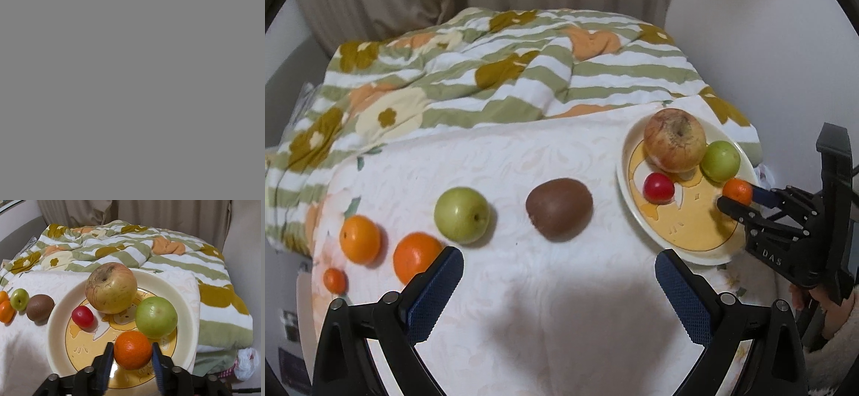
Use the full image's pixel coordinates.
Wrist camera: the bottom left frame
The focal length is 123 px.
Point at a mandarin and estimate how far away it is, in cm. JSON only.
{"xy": [132, 350], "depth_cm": 9.8}
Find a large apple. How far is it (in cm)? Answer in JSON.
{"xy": [111, 288], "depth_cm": 13.6}
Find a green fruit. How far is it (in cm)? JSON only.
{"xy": [156, 317], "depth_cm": 12.9}
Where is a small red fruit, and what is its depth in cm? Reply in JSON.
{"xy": [82, 317], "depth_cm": 15.7}
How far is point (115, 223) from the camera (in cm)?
91.8
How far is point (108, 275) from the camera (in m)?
0.143
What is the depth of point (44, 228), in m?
1.005
